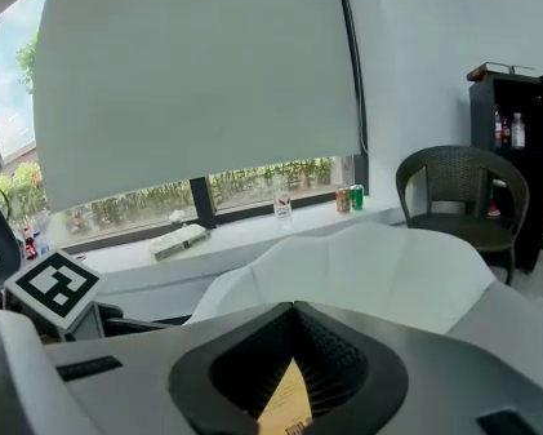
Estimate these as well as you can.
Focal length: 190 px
- Guess how far pixel x=386, y=116 is from the lens. Use cm. Number only.
= 77.9
- What's the distance to pixel x=279, y=205 from the camera position, in cm? Number only.
= 77.2
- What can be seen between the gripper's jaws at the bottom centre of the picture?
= A yellowish, paper-like piece with printing on it
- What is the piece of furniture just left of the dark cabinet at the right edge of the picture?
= A dark woven armchair
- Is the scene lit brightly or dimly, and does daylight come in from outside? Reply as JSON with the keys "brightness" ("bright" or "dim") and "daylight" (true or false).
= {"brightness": "bright", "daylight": true}
- By what amount is the pale blind at pixel x=191, y=48 deeper than pixel x=289, y=276, in cm? Number only.
= 11.1
